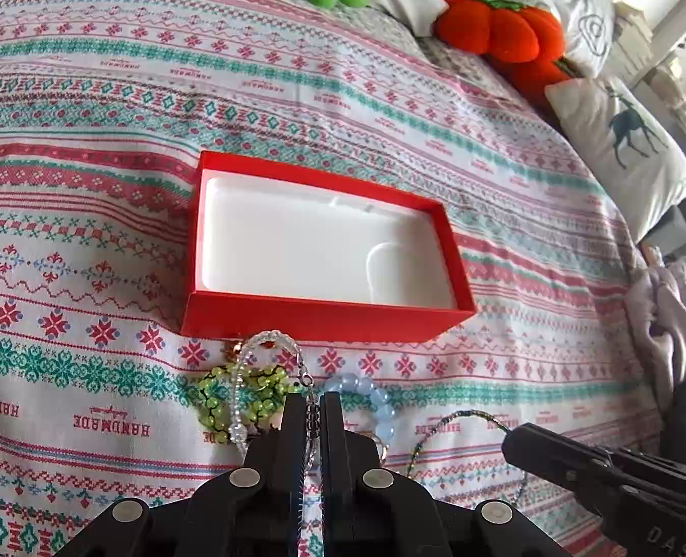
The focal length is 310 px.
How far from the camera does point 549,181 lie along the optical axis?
1.615 ft

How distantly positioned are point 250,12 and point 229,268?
0.340 metres

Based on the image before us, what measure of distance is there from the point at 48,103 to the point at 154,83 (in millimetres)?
93

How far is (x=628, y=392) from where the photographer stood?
1.299 ft

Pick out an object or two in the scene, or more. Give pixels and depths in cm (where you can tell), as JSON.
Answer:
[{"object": "patterned bedspread", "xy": [63, 213], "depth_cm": 17.9}, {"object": "red box", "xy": [328, 253], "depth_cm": 23.4}, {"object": "clear bead bracelet", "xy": [241, 391]}]

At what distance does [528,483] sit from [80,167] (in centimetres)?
43.3

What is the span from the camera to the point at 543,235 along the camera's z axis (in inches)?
18.23

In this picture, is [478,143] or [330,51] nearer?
[330,51]

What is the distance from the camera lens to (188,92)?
27.0 cm

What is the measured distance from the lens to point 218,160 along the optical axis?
0.207m

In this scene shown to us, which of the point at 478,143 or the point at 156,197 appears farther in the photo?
the point at 478,143

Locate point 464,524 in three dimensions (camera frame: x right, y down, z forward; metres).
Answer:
(0.028, 0.053, 0.066)

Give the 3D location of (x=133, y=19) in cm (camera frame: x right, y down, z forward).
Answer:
(-21.4, -28.2, 27.7)

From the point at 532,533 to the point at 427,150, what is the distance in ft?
1.354

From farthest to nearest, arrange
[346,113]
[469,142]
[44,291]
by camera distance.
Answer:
1. [469,142]
2. [346,113]
3. [44,291]

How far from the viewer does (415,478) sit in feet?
0.720

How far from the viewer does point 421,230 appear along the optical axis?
0.906 ft

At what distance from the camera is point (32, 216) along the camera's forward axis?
168 mm
